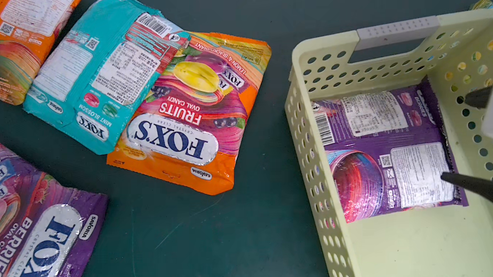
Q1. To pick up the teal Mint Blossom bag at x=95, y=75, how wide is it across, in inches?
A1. About 6.4 inches

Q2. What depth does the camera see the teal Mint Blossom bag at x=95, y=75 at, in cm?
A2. About 25.5 centimetres

